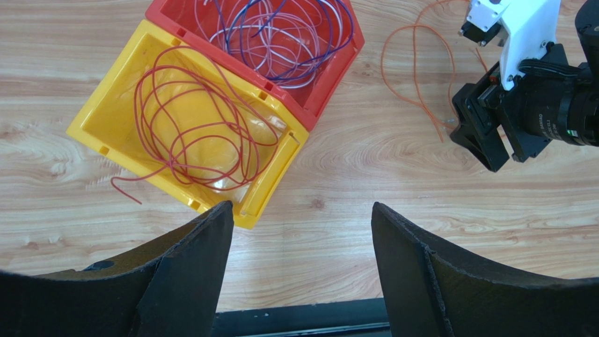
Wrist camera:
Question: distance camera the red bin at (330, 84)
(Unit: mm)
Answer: 327

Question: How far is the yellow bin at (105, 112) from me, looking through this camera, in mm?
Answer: 267

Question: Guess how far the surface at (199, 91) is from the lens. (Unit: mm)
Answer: 340

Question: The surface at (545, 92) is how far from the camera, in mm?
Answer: 239

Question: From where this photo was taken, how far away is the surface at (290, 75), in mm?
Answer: 346

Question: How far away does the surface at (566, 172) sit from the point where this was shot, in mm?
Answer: 399

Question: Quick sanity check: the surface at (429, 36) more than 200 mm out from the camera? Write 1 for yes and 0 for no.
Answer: 1

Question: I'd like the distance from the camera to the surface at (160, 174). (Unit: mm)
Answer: 261

